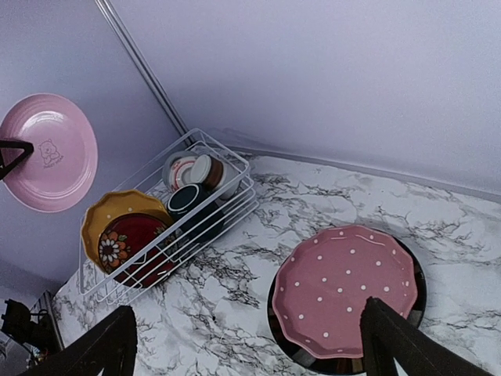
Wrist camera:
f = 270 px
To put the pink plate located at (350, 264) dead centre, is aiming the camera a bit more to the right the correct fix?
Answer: yes
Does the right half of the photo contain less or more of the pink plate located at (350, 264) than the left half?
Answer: more
